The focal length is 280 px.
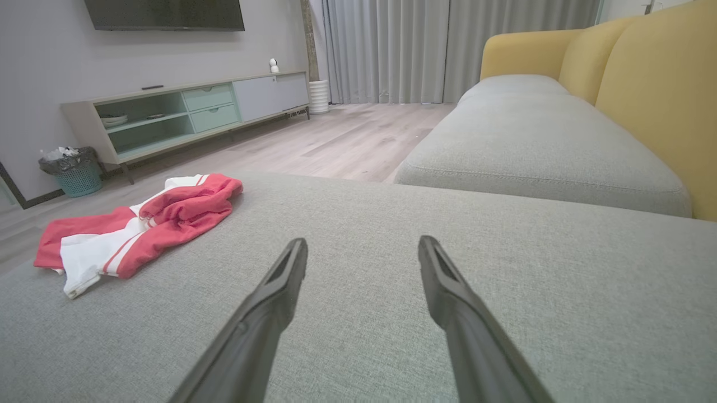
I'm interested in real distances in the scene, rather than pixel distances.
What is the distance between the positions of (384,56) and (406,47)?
11.59 inches

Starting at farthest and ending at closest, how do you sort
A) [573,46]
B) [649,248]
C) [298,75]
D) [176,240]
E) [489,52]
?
1. [298,75]
2. [489,52]
3. [573,46]
4. [176,240]
5. [649,248]

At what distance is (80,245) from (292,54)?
11.421ft

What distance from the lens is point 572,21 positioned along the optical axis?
8.541 feet

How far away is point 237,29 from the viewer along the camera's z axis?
2400 mm

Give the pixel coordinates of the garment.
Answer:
[134, 230]

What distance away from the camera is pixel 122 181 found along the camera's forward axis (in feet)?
5.749

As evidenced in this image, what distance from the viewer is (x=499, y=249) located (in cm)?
26.4

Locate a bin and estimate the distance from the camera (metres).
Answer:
(70, 168), 1.492 metres

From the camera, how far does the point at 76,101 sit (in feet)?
4.807

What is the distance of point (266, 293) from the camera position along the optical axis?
0.266 ft

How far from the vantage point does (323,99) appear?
11.053 ft

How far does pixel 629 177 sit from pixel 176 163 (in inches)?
94.59

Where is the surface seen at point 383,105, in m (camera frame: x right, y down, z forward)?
(0.323, -1.568, 3.644)

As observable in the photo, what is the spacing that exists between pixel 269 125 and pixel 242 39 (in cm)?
80.1

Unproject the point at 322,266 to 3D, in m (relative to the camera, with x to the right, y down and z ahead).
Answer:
(-0.035, 0.041, 0.265)

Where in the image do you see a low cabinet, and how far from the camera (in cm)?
[185,112], 190.9 cm

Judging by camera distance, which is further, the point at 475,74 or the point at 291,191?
the point at 475,74

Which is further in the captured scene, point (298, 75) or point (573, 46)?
point (298, 75)

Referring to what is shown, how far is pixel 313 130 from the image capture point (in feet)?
8.546
